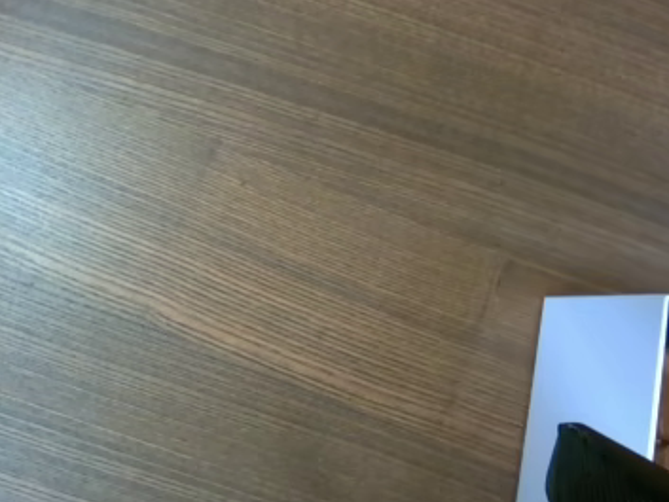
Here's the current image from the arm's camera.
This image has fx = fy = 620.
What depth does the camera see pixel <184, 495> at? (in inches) Roughly 11.8 in.
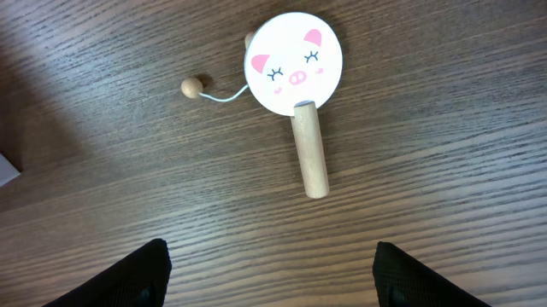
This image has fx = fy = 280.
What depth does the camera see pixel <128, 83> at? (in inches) Roughly 6.5 in.
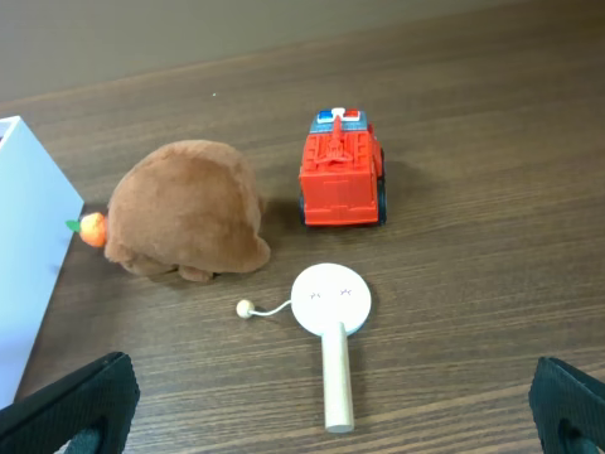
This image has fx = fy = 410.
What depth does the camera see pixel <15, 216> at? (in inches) Roughly 11.8 in.
